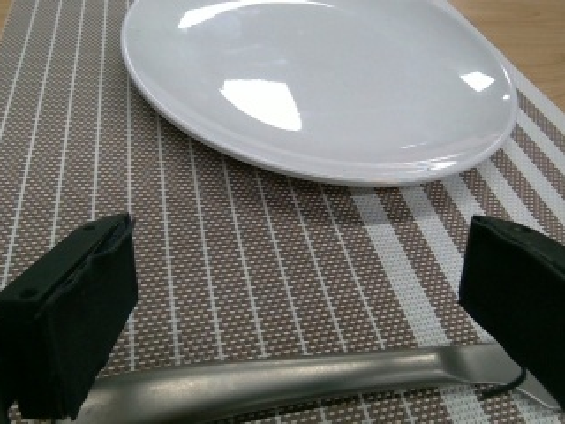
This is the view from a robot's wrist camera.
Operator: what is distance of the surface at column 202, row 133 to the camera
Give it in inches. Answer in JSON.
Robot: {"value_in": 5.6}
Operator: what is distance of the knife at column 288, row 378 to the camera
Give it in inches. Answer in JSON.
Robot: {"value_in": 4.3}
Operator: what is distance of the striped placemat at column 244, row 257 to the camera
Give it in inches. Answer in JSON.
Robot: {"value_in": 5.3}
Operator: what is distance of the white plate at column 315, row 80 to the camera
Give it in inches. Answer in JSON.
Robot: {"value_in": 8.1}
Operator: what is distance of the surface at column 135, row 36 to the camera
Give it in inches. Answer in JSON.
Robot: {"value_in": 7.0}
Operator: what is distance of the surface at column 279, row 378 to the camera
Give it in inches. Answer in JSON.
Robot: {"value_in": 4.3}
